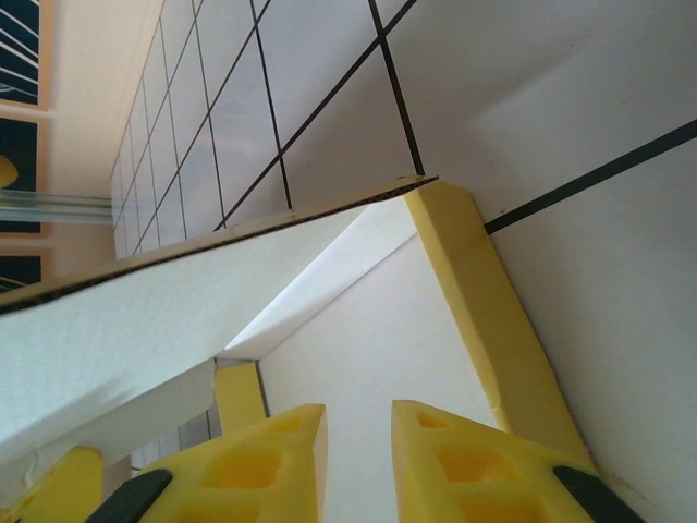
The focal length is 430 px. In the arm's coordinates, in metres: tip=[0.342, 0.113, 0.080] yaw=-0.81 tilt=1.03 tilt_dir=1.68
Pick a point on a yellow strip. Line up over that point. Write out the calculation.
Yellow strip: pixel (237, 391)
Where the gripper would land: (475, 397)
Error right in the picture ≈ -0.199 m
Error up in the picture ≈ -0.029 m
Picture right, in the arm's axes = (cos(yaw), sin(yaw)) = (cos(-0.81), sin(-0.81)) = (0.689, -0.724)
Picture up, in the arm's axes = (-sin(yaw), cos(yaw)) = (0.724, 0.689)
Move = error right × picture right + error up × picture up = -0.199 × (0.689, -0.724) + (-0.029) × (0.724, 0.689) = (-0.158, 0.124) m
Target = tip + move = (0.342, 0.113) + (-0.158, 0.124) = (0.184, 0.237) m
Distance to move = √((-0.158)² + 0.124²) = 0.201 m
Lined up before moving (within 0.02 m)? 0.201 ≥ 0.02, so no
